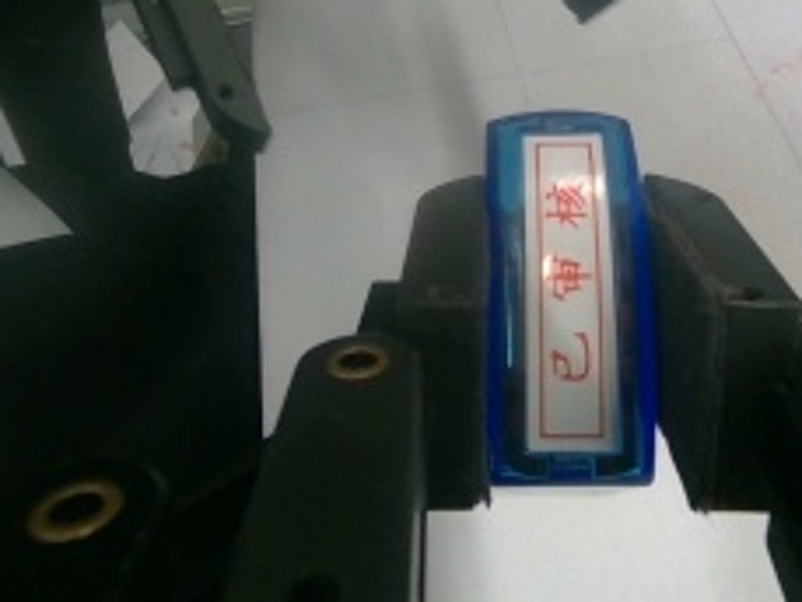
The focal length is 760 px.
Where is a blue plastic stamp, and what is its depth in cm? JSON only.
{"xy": [572, 414], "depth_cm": 8.2}
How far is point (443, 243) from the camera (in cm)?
8.7
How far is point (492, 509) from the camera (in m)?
0.218
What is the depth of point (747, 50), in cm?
31.5
